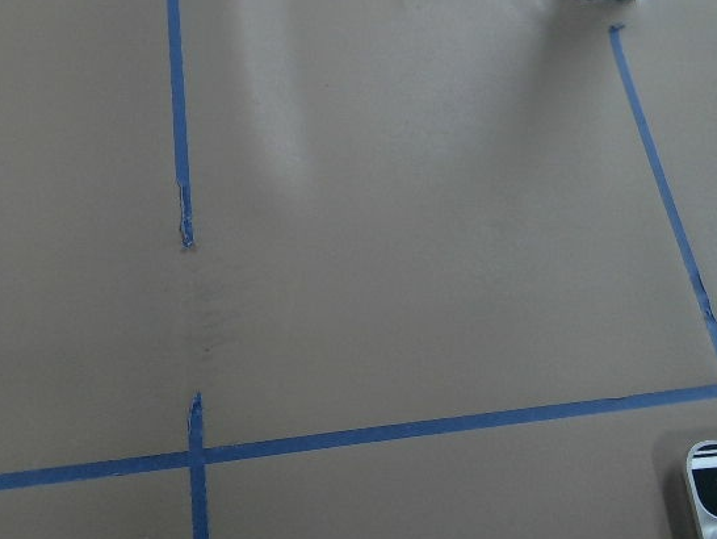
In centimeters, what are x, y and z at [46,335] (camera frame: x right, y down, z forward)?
(-20.9, 4.5, 40.6)

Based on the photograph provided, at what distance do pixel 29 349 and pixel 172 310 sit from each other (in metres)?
0.095

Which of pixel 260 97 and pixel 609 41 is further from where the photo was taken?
pixel 609 41

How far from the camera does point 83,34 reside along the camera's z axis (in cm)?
49.5

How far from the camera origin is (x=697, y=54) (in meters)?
0.589

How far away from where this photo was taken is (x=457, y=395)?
0.433 m

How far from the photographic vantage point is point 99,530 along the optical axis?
36.9cm

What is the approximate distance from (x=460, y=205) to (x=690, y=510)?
275mm

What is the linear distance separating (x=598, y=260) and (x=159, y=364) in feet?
1.125

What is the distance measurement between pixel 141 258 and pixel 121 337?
0.059 meters

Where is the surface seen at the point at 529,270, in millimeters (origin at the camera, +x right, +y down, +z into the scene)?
(134, 1, 479)

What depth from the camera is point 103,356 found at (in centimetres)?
40.7

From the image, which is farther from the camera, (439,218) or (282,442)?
(439,218)

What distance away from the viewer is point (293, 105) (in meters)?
0.500

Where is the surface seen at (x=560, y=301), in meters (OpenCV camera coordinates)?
(0.155, 0.025, 0.472)

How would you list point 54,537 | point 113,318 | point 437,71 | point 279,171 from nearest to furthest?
1. point 54,537
2. point 113,318
3. point 279,171
4. point 437,71

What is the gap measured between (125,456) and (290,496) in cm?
10.9

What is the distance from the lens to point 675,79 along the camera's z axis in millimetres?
573

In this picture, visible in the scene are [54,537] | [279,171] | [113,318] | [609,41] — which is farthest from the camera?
[609,41]

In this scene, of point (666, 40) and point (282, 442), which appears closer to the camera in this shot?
point (282, 442)

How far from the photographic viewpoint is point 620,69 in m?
0.568

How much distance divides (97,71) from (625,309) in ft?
1.494

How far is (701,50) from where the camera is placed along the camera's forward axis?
592mm
